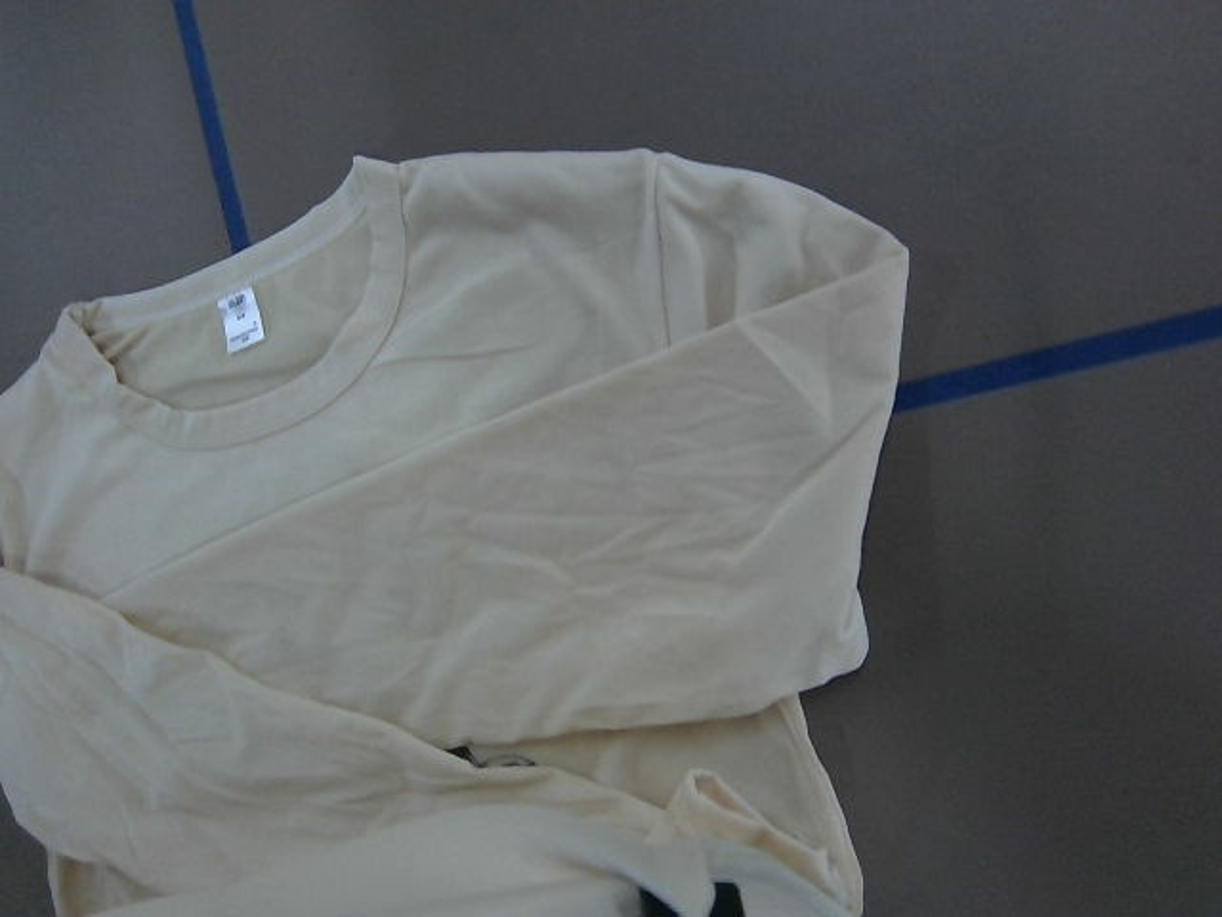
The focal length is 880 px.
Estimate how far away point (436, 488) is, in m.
0.365
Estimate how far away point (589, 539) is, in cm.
35.2
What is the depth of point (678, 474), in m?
0.334
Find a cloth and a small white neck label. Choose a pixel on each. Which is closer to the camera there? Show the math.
Cloth: at (520, 501), depth ≈ 35.4 cm
Small white neck label: at (239, 310), depth ≈ 39.5 cm
Compare the depths: 35.4 < 39.5
Closer: cloth
